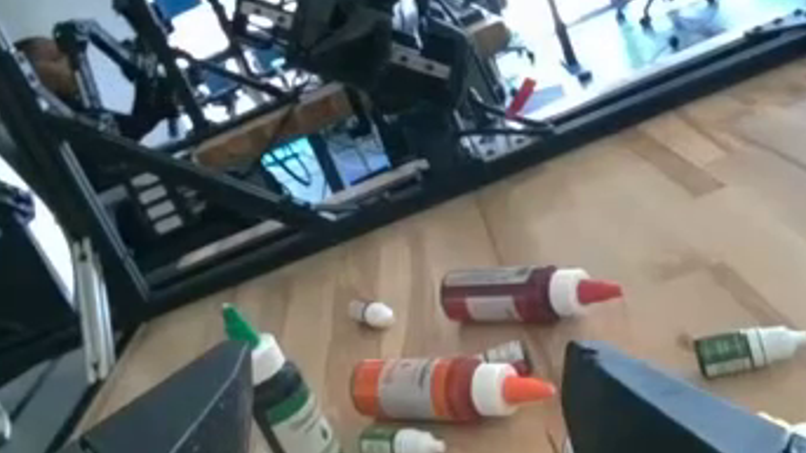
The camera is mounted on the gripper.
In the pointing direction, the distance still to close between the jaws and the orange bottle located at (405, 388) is 27.2 cm.
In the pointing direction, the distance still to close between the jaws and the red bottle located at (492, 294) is 34.5 cm.
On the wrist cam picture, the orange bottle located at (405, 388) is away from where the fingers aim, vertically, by 16.1 cm down.
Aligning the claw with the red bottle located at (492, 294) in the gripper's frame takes 7.7 cm right and 13.7 cm down.
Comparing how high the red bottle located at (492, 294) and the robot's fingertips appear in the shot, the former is higher.
